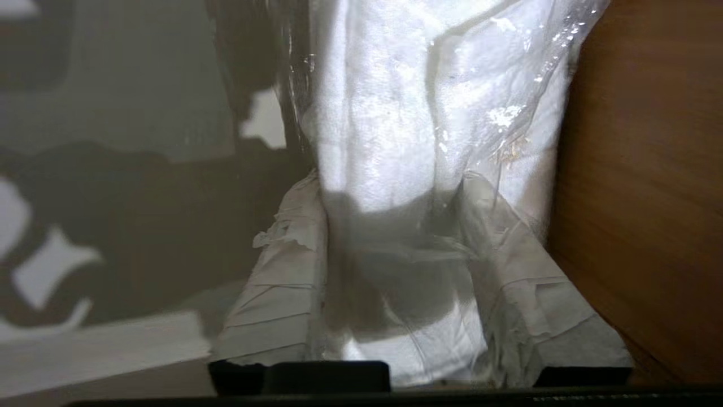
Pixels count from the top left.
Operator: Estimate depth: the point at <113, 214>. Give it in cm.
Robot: about 30.5 cm
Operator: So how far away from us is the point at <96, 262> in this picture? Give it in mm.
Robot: about 322 mm
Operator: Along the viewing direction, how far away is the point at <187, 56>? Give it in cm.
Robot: about 26.8 cm
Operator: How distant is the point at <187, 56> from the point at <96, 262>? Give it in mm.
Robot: about 202 mm
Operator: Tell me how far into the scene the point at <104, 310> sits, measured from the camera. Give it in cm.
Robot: about 34.7 cm
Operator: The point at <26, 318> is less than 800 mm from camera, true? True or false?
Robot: true
